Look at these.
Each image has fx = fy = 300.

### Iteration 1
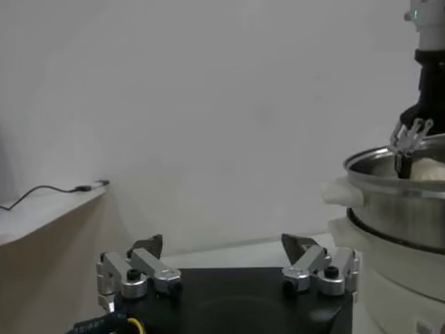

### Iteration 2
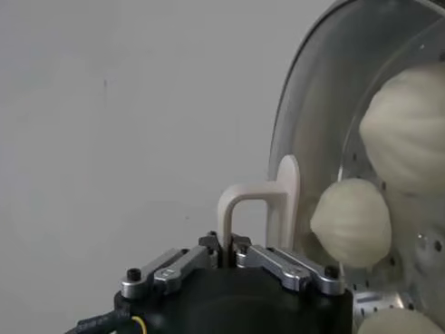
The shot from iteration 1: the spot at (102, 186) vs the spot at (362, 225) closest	The spot at (362, 225).
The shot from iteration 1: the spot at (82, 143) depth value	28.7 inches.
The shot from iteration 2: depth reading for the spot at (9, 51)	18.4 inches.
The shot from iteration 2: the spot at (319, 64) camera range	9.9 inches.
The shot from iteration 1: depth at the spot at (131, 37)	26.9 inches.
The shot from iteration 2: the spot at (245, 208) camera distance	20.9 inches.
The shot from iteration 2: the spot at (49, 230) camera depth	20.1 inches.
